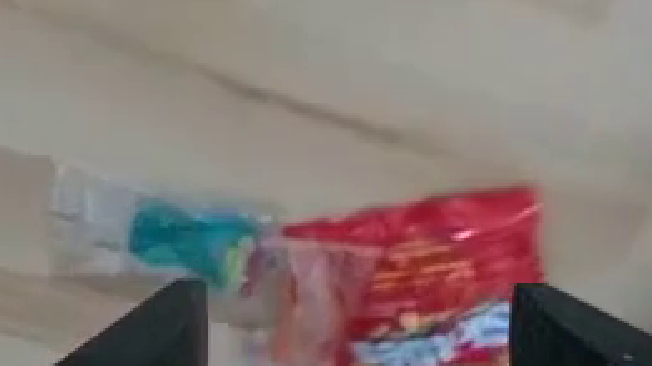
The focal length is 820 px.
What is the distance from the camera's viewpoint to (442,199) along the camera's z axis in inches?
10.41

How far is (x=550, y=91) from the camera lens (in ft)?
0.83

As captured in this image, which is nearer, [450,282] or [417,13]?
[417,13]

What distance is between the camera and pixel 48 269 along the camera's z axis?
26.9 cm

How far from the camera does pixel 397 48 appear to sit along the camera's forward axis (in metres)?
0.24

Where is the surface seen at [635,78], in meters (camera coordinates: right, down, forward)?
(0.094, -0.032, 0.251)

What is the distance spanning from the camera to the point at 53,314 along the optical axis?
0.907ft

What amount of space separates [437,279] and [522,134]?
0.05m

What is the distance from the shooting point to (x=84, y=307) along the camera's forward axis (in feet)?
0.90

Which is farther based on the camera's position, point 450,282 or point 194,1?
point 450,282

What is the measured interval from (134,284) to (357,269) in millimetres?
75

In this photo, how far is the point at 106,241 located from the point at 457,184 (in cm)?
11.6

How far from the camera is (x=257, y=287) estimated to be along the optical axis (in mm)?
272

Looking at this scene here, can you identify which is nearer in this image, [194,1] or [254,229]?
[194,1]

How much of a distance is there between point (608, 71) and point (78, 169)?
6.54 inches

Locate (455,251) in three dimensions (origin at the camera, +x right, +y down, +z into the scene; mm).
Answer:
(41, 22, 264)

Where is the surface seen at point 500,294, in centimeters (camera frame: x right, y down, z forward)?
(5.7, 3.6, 26.7)

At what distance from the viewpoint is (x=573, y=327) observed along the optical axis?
0.299 feet

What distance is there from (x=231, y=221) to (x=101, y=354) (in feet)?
0.60

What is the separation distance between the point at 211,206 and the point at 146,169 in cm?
2.4

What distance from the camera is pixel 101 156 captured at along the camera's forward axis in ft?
0.83
